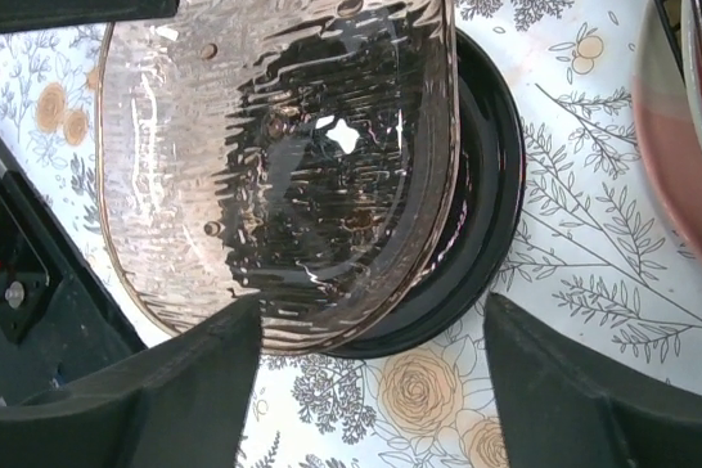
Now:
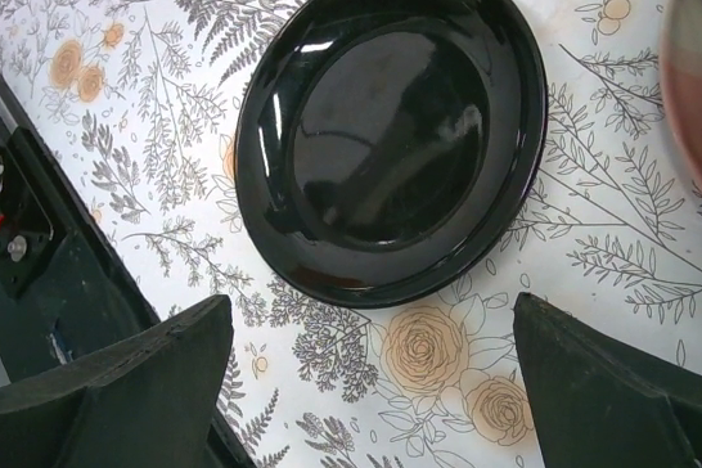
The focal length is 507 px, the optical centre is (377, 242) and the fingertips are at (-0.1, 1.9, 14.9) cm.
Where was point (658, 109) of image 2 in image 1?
[635, 149]
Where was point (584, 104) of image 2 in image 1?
[562, 144]
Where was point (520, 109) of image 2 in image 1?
[498, 152]
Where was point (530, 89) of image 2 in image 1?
[505, 131]
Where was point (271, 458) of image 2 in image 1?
out of view
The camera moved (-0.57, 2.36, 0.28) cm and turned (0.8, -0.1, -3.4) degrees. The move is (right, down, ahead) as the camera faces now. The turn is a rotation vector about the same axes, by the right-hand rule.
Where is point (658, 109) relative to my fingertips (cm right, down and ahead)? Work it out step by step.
Match in image 1: (635, 149)
Lens distortion: small
Corrected for the turn = (635, 149) rotated by (-0.8, 0.1, 3.4) degrees = (640, 172)
Shift in y = 172 - 109 = 63 px
Pixels from centre = 172 - 242 = -70 px
Depth = (focal length * move down - pixels from centre * move ahead) / shift = (507 * 2.36 - (-70) * 0.28) / 63 = (1196.52 - (-19.6)) / 63 = 1216.12 / 63 = 19.3 cm
Right of the camera = (x - centre x) * depth / focal length = (658 - 377) * 19.3 / 507 = 10.7 cm
Down from the camera = (y - centre y) * depth / focal length = (109 - 242) * 19.3 / 507 = -5.1 cm
From the fingertips = (right, down, depth) - fingertips = (10.7, -5.1, 19.3) - (-0.1, 1.9, 14.9) = (10.8, -7.0, 4.4) cm
If I closed now, would that point be between the fingertips? no
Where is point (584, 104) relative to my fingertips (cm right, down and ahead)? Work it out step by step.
Match in image 1: (562, 144)
Lens distortion: small
Corrected for the turn = (562, 144) rotated by (-0.8, 0.1, 3.4) degrees = (568, 162)
Shift in y = 162 - 104 = 58 px
Pixels from centre = 162 - 242 = -80 px
Depth = (focal length * move down - pixels from centre * move ahead) / shift = (507 * 2.36 - (-80) * 0.28) / 58 = (1196.52 - (-22.4)) / 58 = 1218.92 / 58 = 21.0 cm
Right of the camera = (x - centre x) * depth / focal length = (584 - 377) * 21.0 / 507 = 8.6 cm
Down from the camera = (y - centre y) * depth / focal length = (104 - 242) * 21.0 / 507 = -5.7 cm
From the fingertips = (right, down, depth) - fingertips = (8.6, -5.7, 21.0) - (-0.1, 1.9, 14.9) = (8.7, -7.6, 6.1) cm
If I closed now, would that point be between the fingertips? no
